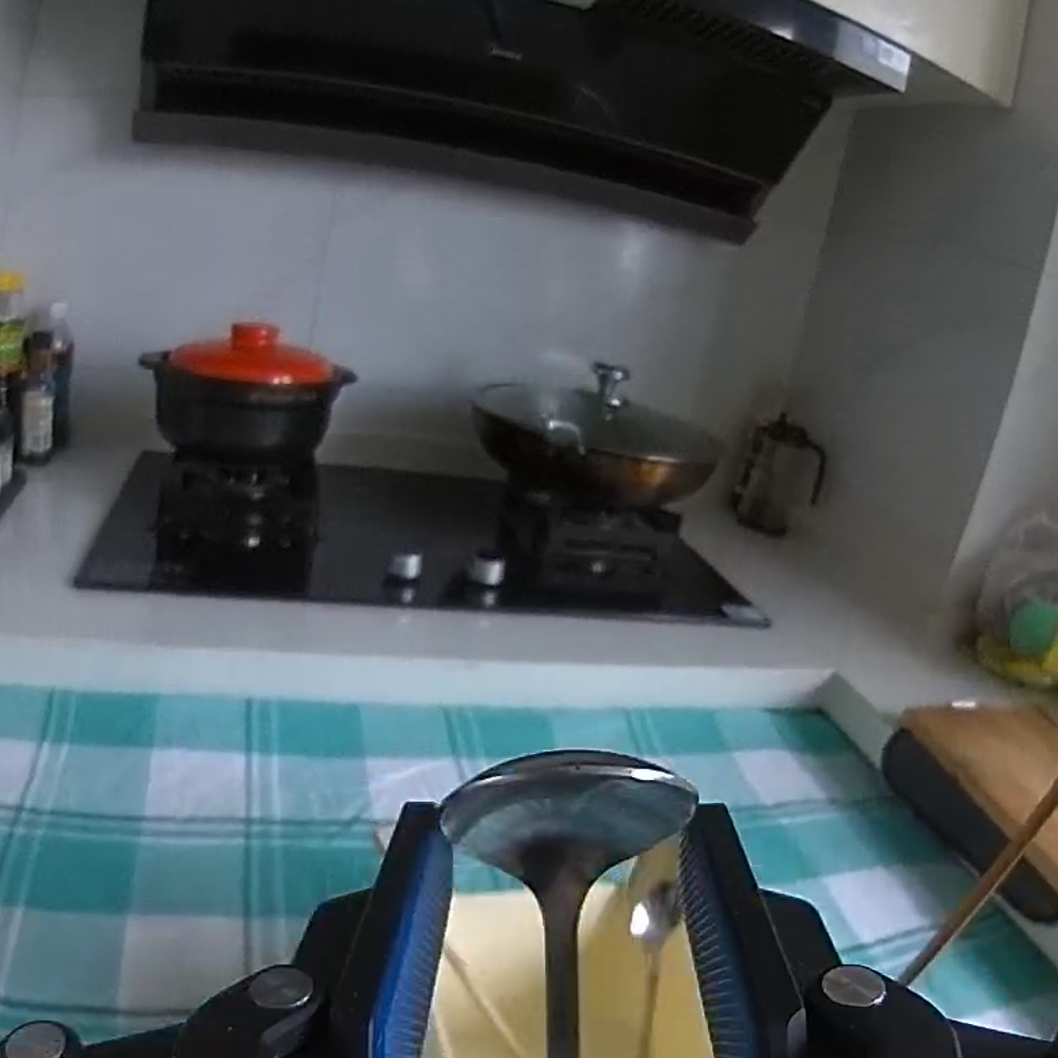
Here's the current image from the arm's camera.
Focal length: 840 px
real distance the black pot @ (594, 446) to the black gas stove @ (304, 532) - 33.0 centimeters
